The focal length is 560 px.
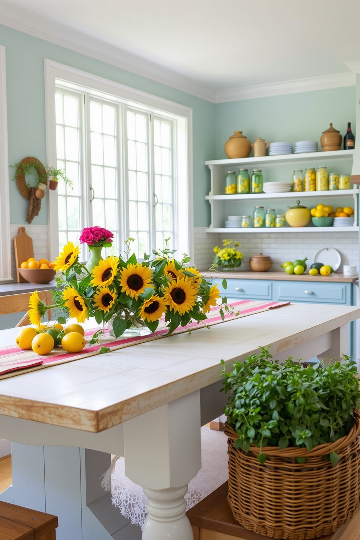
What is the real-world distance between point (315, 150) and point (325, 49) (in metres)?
1.07

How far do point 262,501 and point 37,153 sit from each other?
11.0ft

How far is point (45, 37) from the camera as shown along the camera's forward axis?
409 centimetres

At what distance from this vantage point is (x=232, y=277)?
5551mm

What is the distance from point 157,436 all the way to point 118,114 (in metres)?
4.19

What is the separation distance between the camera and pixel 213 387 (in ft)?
5.54

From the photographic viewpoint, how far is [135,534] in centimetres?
193

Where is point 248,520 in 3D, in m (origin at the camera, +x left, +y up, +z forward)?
(-0.17, -0.61, 1.38)

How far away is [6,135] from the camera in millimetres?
3828

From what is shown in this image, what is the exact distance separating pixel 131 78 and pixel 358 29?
1939mm

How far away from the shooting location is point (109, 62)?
15.5 feet

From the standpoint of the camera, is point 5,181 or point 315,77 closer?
point 5,181

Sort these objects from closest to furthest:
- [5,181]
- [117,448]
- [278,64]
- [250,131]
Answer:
1. [117,448]
2. [5,181]
3. [278,64]
4. [250,131]

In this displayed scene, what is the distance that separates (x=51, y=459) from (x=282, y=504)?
3.13ft

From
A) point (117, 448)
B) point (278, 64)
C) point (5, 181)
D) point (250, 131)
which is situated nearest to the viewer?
point (117, 448)

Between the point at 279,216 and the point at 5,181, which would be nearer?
the point at 5,181

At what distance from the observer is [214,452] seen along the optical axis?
280cm

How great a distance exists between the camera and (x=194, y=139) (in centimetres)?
592

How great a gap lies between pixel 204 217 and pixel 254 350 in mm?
4545

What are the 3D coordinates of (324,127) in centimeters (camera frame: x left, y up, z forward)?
(-145, 144, 563)

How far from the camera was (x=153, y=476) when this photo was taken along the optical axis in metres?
1.28

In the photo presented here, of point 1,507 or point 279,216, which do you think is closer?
point 1,507

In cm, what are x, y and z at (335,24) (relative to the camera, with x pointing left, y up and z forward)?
(-114, 180, 411)
